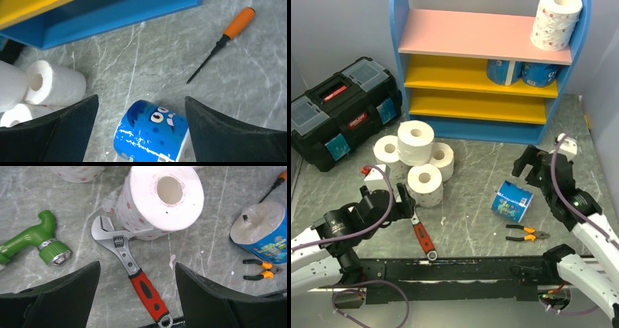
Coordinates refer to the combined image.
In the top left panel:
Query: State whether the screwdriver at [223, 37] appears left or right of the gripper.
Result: right
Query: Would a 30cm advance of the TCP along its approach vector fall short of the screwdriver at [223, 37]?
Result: nope
